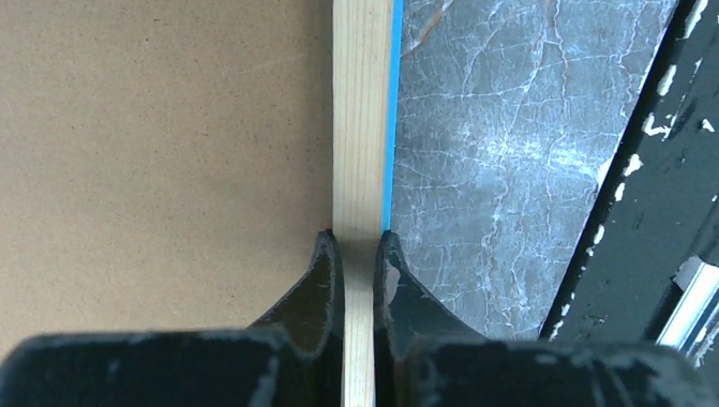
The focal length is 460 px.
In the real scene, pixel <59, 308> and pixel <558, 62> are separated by 225 mm, point to point.
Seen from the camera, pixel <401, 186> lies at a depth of 196 mm.
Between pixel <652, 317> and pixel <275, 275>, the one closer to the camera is pixel <275, 275>.
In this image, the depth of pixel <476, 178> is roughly 191 mm.
